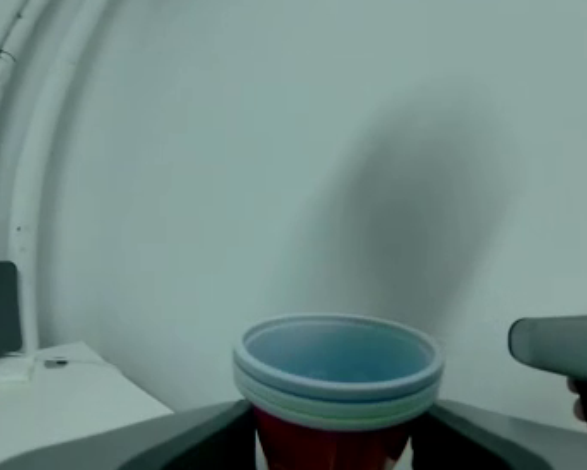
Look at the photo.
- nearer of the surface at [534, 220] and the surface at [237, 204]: the surface at [534, 220]
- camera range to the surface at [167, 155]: 66.6 centimetres
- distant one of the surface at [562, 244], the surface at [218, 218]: the surface at [218, 218]
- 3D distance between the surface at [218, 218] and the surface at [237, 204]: 5.5 centimetres
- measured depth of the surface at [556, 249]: 26.5 centimetres
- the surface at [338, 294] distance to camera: 41.6 centimetres
